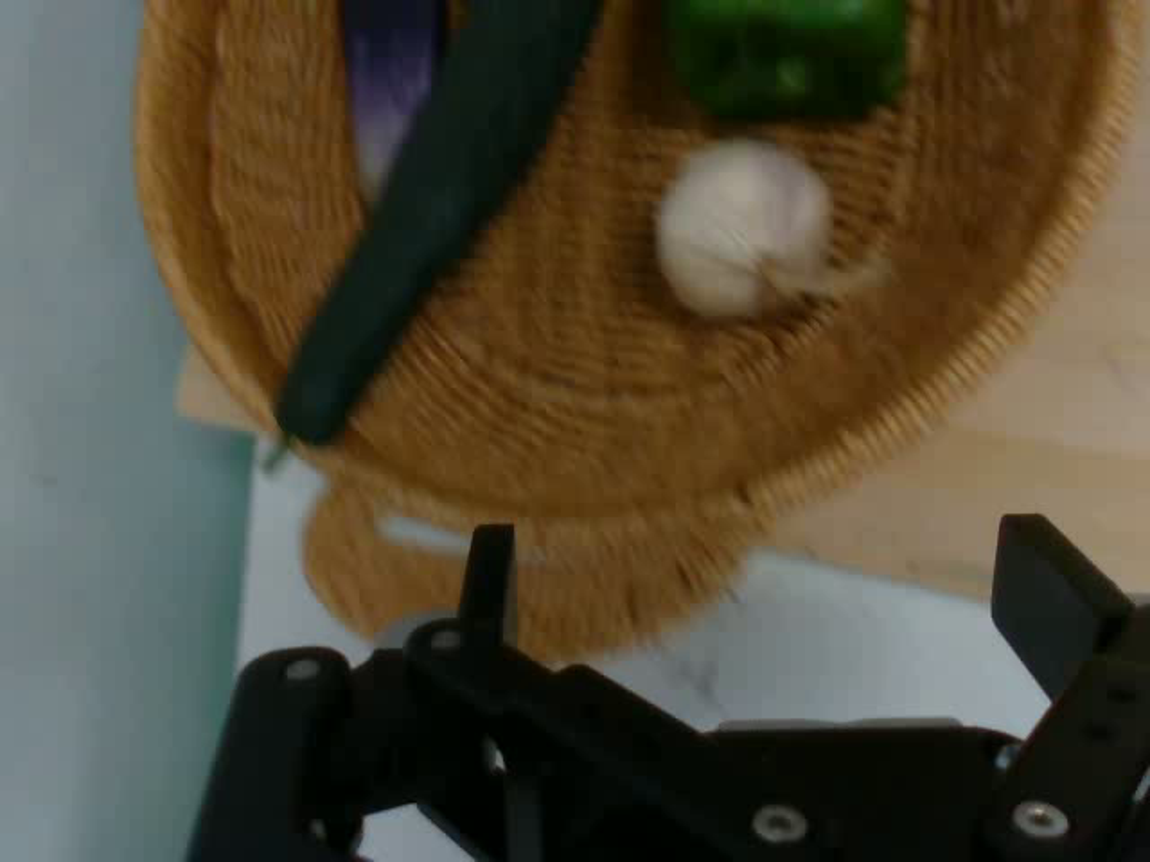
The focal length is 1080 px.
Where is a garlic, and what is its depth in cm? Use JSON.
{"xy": [744, 214], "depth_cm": 28.0}
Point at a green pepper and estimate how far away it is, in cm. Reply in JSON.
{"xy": [751, 58], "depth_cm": 28.0}
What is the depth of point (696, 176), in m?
0.290
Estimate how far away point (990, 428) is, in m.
0.310
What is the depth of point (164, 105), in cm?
31.3
